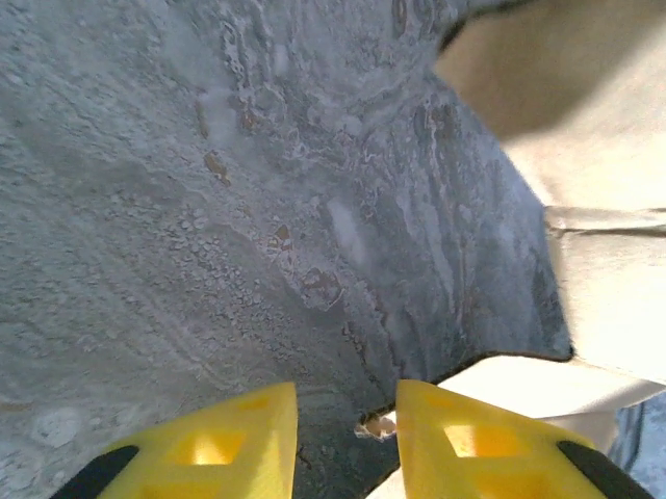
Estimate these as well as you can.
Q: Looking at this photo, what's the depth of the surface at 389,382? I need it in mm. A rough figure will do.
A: 202 millimeters.
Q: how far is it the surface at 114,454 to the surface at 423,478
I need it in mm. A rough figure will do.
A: 48 millimeters.
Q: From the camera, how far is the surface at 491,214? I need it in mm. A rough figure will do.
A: 261 millimeters.
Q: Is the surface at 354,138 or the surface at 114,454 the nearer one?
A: The surface at 114,454.
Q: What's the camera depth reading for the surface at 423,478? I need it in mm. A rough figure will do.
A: 66 millimeters.
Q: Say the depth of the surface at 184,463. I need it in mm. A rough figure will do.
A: 64 millimeters.
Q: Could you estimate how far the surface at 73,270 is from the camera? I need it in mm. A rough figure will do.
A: 103 millimeters.
